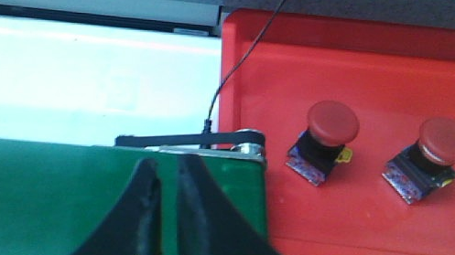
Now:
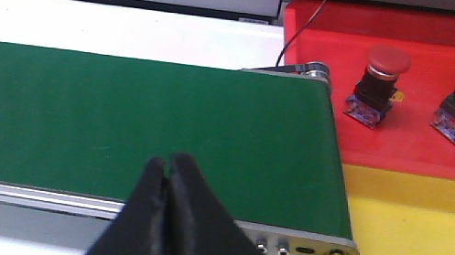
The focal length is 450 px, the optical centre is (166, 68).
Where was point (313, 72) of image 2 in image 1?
[246, 146]
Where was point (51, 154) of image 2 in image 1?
out of view
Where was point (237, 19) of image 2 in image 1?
[172, 30]
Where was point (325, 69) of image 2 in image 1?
[260, 141]
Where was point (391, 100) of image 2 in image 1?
[337, 160]
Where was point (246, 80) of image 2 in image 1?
[164, 169]
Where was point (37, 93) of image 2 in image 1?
out of view
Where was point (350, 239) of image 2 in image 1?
out of view
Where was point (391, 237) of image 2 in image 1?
out of view
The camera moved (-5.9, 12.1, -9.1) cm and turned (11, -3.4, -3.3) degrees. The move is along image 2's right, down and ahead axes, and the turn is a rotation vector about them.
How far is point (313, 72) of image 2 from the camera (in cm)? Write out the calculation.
Same point in image 1: (246, 146)
Lens distortion: small
Without the rotation = (246, 146) rotated by (-11, 3.4, 3.3) degrees = (272, 247)
Parallax in y = 247 - 72 = 175 px
Pixels from centre = 247 - 68 = 179 px
Depth = (focal length × move down - pixels from centre × move ahead) / parallax = (450 × 12.1 - 179 × (-9.1)) / 175 = (5445 - (-1628.9)) / 175 = 7073.9 / 175 = 40.4 cm
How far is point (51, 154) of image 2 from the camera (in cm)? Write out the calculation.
Same point in image 1: out of view, so can't triangulate
Estimated depth ≈ 32.7 cm
